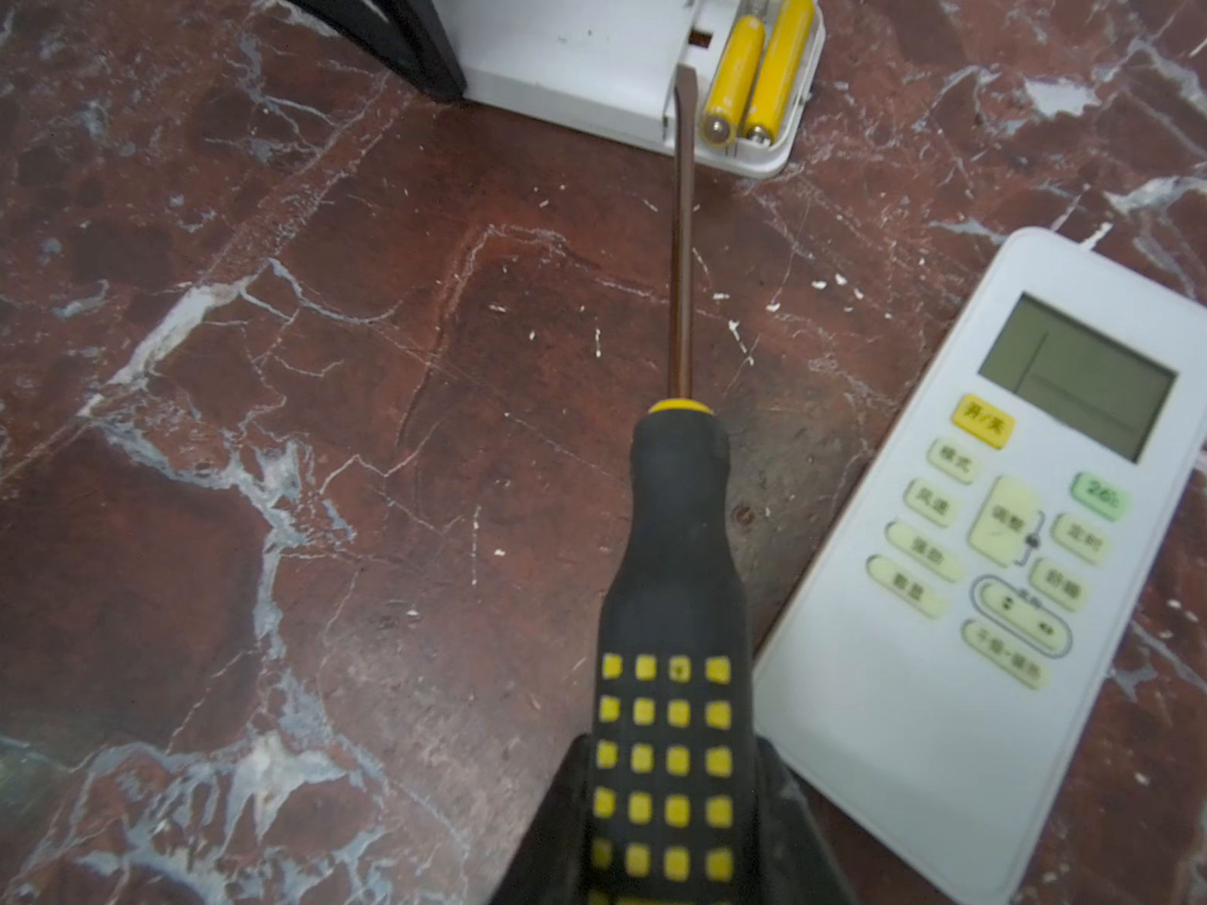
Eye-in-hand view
(1) Okay, and how long is the face-up remote located at <983, 574>?
A: 13 cm
B: 24 cm
Solution: A: 13 cm
(2) depth from camera for the face-up remote located at <983, 574>
A: 10 cm
B: 21 cm
Solution: A: 10 cm
